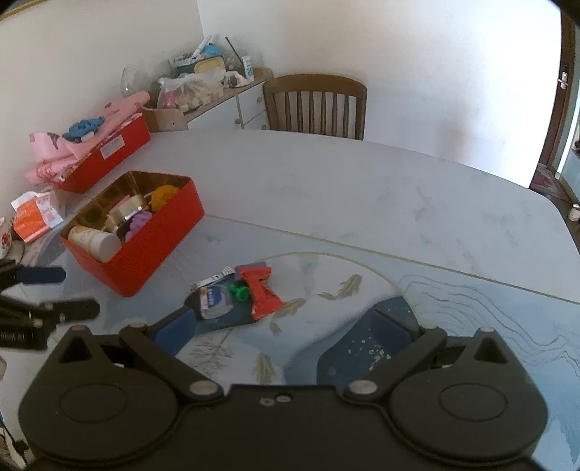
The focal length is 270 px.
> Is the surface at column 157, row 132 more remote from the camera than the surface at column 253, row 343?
yes
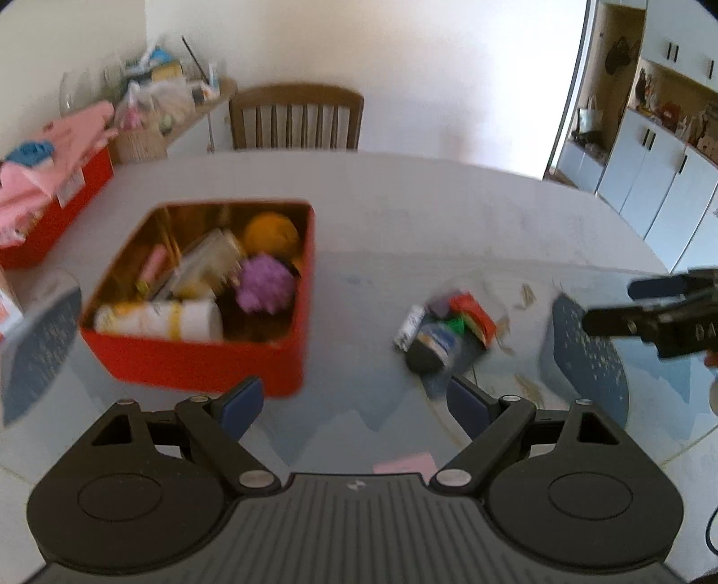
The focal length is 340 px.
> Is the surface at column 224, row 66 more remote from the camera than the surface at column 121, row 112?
yes
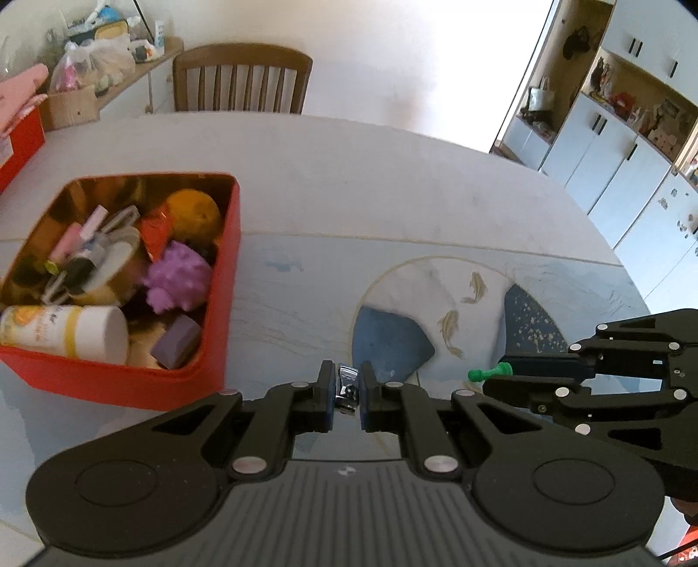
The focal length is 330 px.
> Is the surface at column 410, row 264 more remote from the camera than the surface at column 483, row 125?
no
